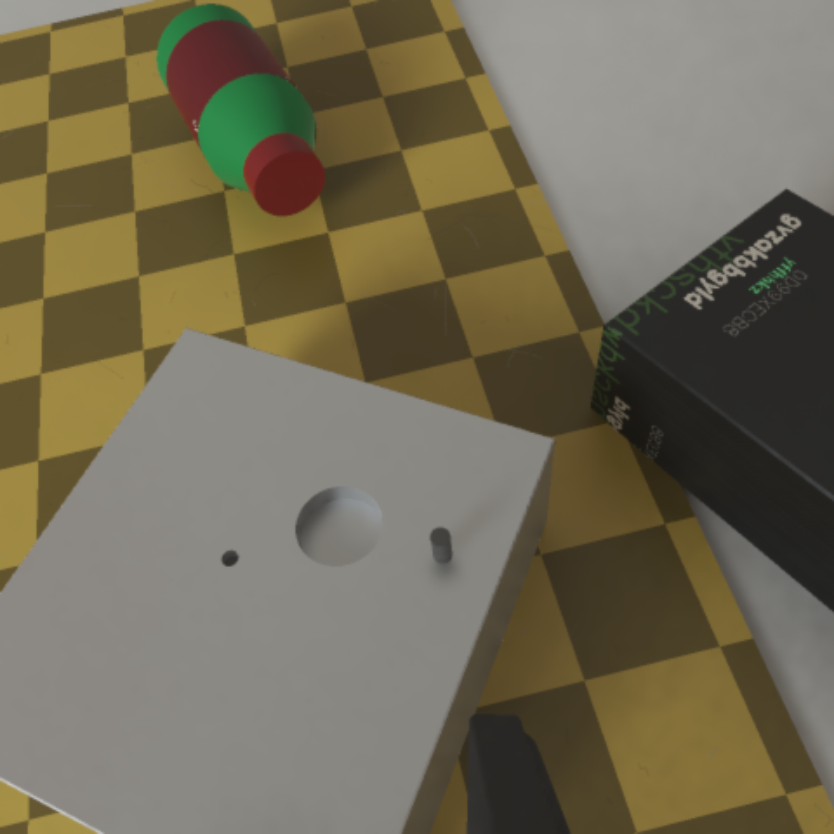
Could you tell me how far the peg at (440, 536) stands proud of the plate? 11 millimetres
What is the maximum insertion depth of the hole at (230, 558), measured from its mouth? 5 millimetres
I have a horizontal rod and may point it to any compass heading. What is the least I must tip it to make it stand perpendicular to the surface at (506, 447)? 90 degrees
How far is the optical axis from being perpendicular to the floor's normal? 56 degrees
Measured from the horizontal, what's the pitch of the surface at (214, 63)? 13 degrees
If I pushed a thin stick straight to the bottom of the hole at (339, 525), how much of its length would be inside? 7 millimetres
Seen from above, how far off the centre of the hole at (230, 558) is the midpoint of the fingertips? 75 millimetres
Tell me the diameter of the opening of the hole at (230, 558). 5 millimetres
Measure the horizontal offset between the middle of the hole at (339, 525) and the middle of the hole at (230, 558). 29 millimetres
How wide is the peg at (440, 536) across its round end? 5 millimetres
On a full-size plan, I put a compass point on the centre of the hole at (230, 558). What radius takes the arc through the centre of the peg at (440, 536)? 55 millimetres
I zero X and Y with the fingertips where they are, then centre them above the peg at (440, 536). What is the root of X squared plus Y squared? 73 millimetres
